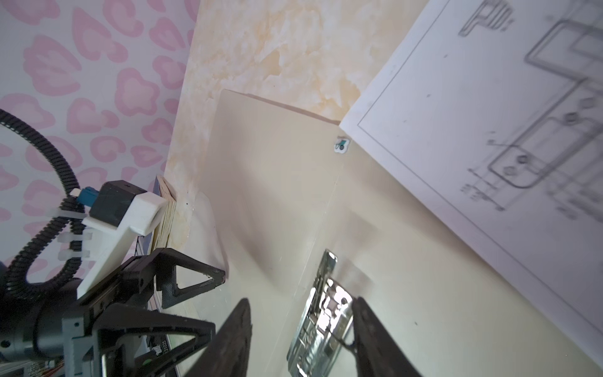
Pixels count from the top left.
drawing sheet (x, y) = (489, 130)
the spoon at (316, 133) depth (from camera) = Can't see any spoon
